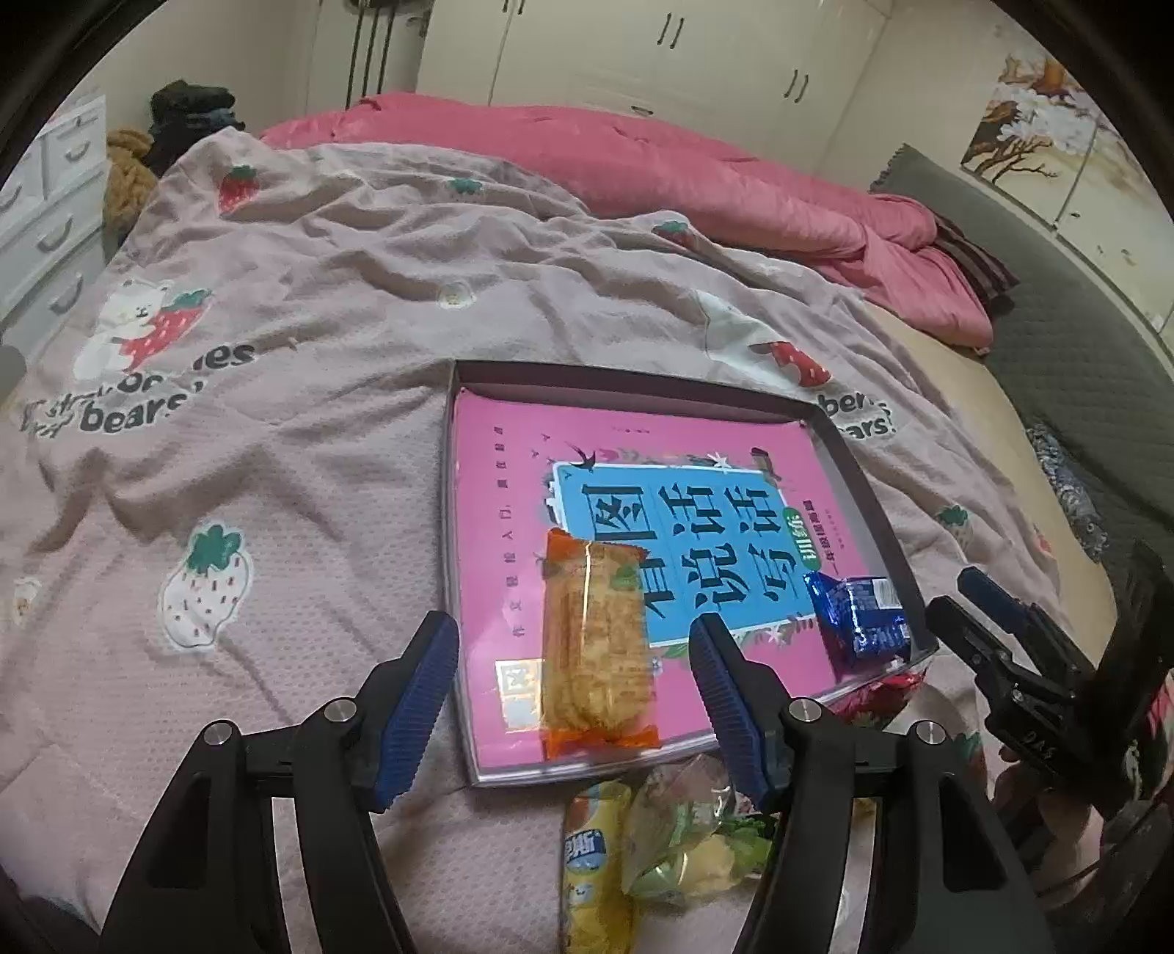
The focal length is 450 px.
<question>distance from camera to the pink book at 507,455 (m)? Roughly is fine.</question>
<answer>The estimated depth of the pink book at 507,455 from the camera is 0.26 m.</answer>
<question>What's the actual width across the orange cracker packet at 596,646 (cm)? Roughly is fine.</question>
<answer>A grasp on the orange cracker packet at 596,646 requires a jaw opening of about 5 cm.</answer>
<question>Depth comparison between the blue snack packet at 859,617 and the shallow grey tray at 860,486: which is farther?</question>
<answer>Checking the blue snack packet at 859,617 against the shallow grey tray at 860,486, the farther from the camera turns out to be the shallow grey tray.</answer>
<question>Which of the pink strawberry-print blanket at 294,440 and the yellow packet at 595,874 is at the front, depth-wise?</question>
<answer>Comparing the pink strawberry-print blanket at 294,440 and the yellow packet at 595,874, the smaller distance from the camera belongs to the yellow packet.</answer>
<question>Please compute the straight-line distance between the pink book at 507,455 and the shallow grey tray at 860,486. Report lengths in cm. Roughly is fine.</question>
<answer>In the real scene, the pink book at 507,455 and the shallow grey tray at 860,486 are separated by 27 cm, point to point.</answer>
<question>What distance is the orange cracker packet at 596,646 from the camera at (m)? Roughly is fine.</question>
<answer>The orange cracker packet at 596,646 lies at roughly 0.18 m from the camera.</answer>
